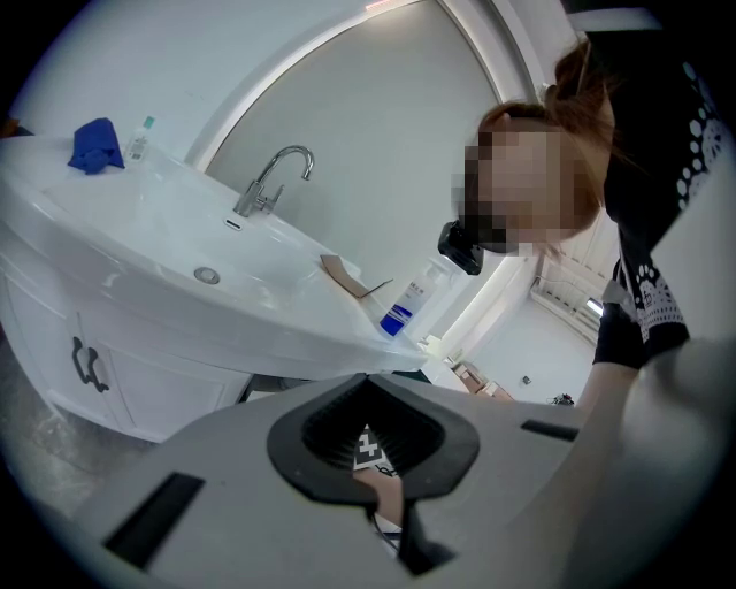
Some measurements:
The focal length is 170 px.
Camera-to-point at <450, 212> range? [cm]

112.6 cm

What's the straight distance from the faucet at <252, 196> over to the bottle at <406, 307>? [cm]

52.8 cm

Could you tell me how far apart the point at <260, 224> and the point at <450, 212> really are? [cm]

120.6 cm

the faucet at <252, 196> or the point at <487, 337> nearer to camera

the faucet at <252, 196>

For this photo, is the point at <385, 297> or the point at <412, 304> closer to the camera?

the point at <412, 304>

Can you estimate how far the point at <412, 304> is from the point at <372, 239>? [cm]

65.0 cm

